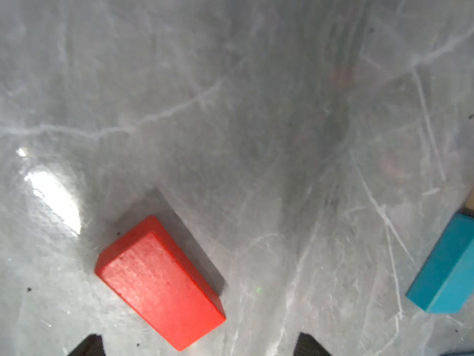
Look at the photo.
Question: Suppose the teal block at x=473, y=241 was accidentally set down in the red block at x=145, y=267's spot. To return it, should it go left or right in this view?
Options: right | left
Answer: right

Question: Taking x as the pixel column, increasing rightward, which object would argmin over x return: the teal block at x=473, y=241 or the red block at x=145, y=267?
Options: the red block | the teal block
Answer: the red block

